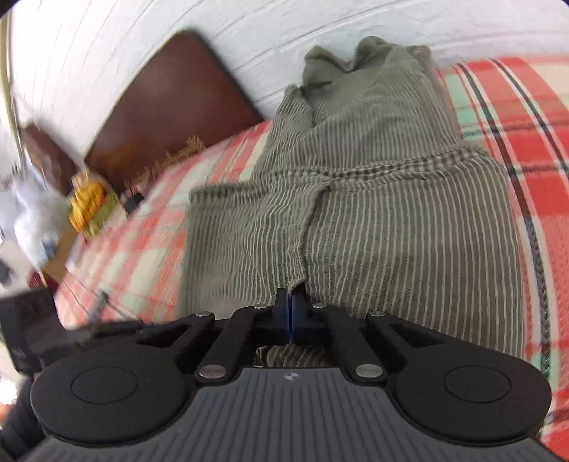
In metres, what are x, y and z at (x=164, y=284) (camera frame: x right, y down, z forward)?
(-0.172, 0.073, 0.330)

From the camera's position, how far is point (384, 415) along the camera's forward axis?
43 millimetres

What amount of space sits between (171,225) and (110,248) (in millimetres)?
334

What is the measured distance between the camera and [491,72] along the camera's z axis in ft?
0.646

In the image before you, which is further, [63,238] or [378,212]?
[63,238]

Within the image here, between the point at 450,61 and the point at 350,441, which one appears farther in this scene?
the point at 450,61

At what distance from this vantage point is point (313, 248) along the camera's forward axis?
0.155m

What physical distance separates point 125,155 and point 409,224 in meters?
0.833

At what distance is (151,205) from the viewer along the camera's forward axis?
557 mm

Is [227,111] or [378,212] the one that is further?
[227,111]

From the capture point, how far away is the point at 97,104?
0.548 metres

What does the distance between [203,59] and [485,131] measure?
431 millimetres

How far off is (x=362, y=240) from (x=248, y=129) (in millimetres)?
403

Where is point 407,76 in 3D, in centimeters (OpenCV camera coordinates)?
(11.5, -15.4, 21.6)

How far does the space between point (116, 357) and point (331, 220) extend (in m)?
0.136

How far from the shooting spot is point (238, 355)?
0.218ft

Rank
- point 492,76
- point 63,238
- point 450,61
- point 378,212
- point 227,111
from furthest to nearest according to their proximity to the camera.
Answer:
point 63,238, point 227,111, point 450,61, point 492,76, point 378,212

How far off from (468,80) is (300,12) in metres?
0.246

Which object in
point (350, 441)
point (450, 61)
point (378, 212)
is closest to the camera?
point (350, 441)

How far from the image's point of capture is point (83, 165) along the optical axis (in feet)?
2.758

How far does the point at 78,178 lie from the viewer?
0.802 metres

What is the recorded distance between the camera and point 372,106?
0.212 metres

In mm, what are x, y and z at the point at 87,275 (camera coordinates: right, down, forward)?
(-615, 137, 625)
